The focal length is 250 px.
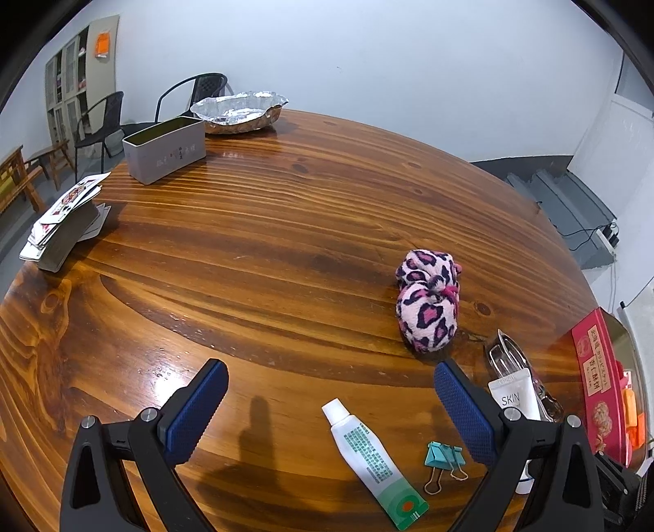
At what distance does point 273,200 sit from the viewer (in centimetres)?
25.2

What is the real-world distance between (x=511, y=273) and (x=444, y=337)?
207 mm

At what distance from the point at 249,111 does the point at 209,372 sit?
0.552 metres

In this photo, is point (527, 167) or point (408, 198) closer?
point (408, 198)

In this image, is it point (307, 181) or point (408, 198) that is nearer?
point (307, 181)

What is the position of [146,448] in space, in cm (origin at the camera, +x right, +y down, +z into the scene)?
(-5.3, 4.6, 4.7)

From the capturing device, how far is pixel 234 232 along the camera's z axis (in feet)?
0.698

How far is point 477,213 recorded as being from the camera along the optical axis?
1.129 feet

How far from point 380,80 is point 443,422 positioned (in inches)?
70.06

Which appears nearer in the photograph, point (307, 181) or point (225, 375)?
point (225, 375)

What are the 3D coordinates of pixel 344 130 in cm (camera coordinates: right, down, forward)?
(2.9, -33.3, 45.7)

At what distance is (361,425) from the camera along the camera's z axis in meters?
0.124

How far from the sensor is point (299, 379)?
0.481 ft

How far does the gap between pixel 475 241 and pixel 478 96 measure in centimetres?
161.3

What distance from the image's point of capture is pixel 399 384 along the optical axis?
156mm

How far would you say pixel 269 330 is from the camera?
163 millimetres

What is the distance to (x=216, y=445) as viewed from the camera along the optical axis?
11.1 cm
